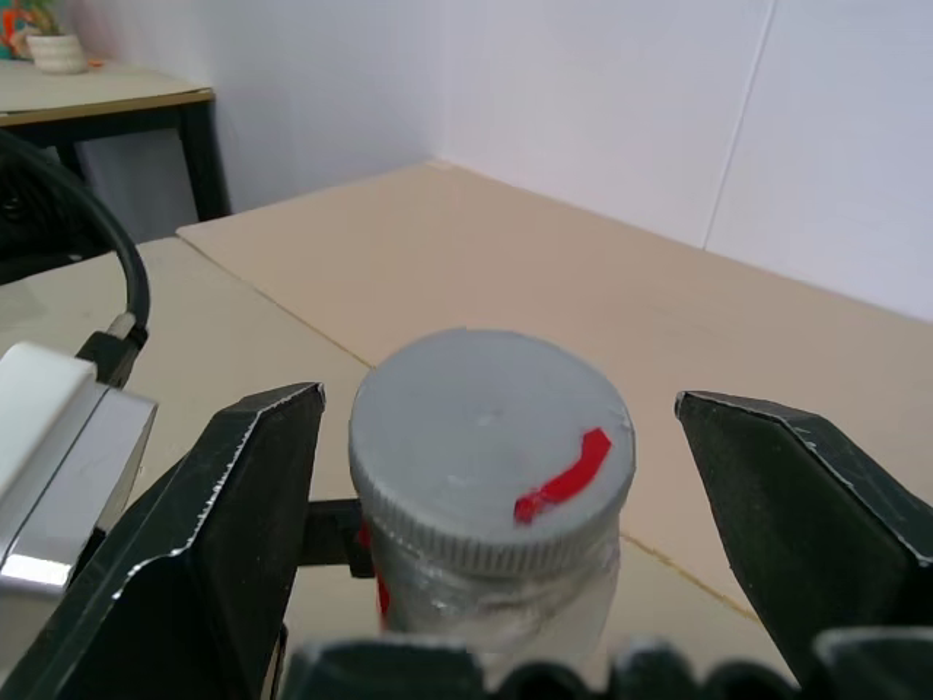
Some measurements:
Question: I'm curious how wide the grey lid is. A rough figure will do. Reply in plain English.
Answer: Roughly 4 cm.

